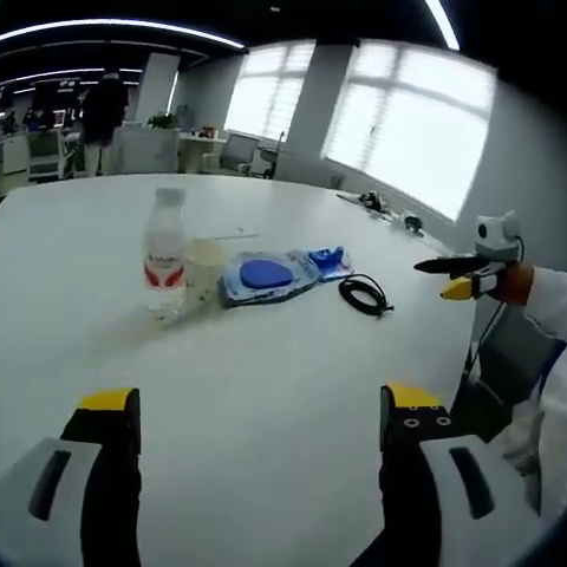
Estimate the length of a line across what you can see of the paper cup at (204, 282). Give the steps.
Real span ≈ 9.9 cm
Edges: (202, 307), (208, 239)
Span in pixels = √((208 - 202)² + (307 - 239)²) = 68 px
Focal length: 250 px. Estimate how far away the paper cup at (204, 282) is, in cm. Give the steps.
Depth = focal length × real span / span in pixels = 250 × 9.9 / 68 = 36.4 cm
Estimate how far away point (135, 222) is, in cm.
51.6
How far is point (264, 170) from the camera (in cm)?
305.7
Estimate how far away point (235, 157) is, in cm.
288.6
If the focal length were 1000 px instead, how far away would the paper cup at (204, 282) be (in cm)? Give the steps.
Depth = focal length × real span / span in pixels = 1000 × 9.9 / 68 = 145.6 cm
